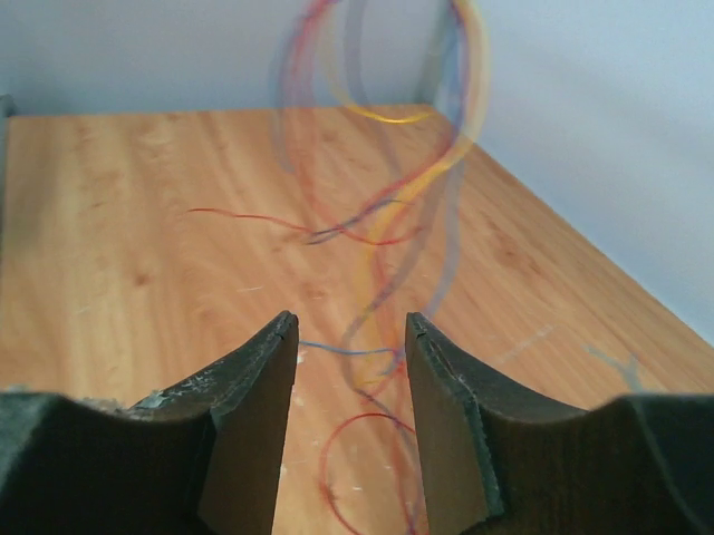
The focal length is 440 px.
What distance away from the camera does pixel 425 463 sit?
0.114 meters

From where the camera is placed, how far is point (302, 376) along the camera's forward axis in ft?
1.258

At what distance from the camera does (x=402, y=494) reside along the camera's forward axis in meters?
0.327

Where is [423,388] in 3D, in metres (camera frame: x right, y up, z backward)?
(0.019, -0.034, -0.118)

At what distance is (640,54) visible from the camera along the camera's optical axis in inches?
22.04

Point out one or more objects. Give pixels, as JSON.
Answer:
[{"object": "wires", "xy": [379, 223]}]

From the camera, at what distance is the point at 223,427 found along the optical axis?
0.198 ft

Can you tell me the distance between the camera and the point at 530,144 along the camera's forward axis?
2.396ft

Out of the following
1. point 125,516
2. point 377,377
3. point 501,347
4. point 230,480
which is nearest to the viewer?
point 125,516

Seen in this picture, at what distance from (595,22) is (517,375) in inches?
20.22

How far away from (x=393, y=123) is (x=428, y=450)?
0.753m

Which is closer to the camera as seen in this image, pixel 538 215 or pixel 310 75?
pixel 538 215

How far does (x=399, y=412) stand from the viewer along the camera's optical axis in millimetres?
376

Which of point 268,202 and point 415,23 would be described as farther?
point 415,23

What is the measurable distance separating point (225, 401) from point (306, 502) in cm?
28.0

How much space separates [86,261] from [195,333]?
0.143 metres

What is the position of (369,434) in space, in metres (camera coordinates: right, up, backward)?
(0.013, -0.140, -0.357)

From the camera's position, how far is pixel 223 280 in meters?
0.444
